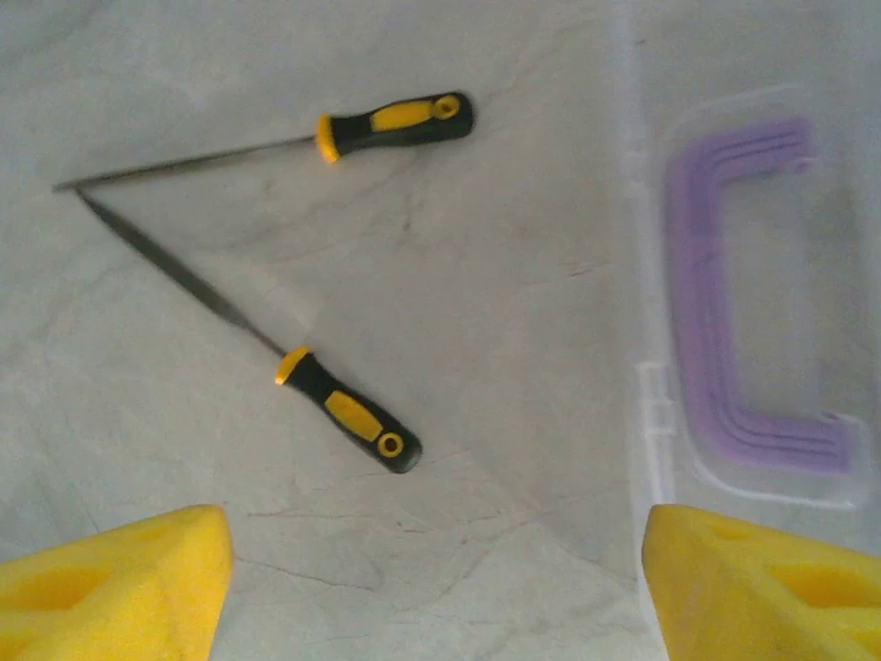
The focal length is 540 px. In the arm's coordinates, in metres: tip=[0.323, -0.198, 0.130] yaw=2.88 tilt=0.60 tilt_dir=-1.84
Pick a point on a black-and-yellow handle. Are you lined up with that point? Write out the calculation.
Black-and-yellow handle: at (375, 430)
Spot straight below the gripper: (435, 469)
Offset right in the image ≈ -0.022 m
Offset up in the image ≈ 0.015 m
Image right, in the arm's axes = (cos(yaw), sin(yaw)) = (cos(2.88), sin(2.88)) = (-0.966, 0.259)
Image up, in the arm's axes = (-sin(yaw), cos(yaw)) = (-0.259, -0.966)
Move = offset right × image right + offset up × image up = -0.022 × (-0.966, 0.259) + 0.015 × (-0.259, -0.966) = (0.017, -0.020) m
Target = tip + move = (0.323, -0.198) + (0.017, -0.020) = (0.340, -0.218) m
Length of the move = √(0.017² + (-0.020)²) = 0.026 m
Lined up (within 0.02 m)? 0.026 ≥ 0.02, so no
